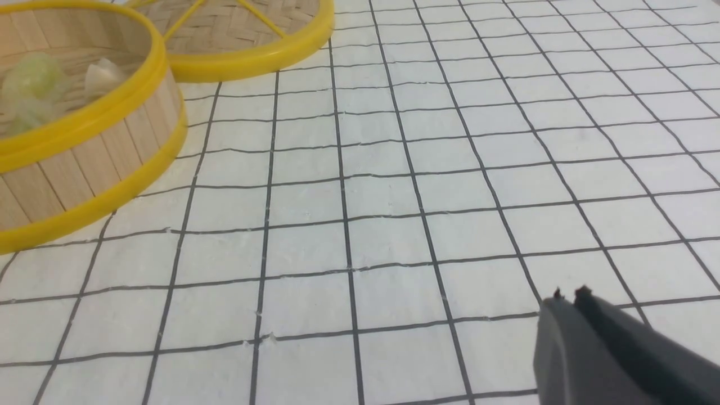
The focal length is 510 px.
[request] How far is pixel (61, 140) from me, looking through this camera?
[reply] Approximately 11.1 inches.
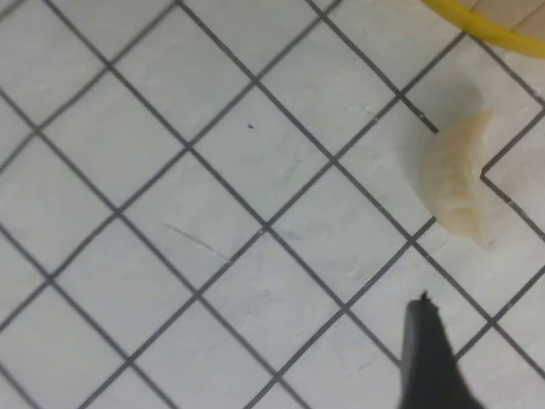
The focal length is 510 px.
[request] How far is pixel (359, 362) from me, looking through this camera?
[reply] Approximately 8.5 inches.
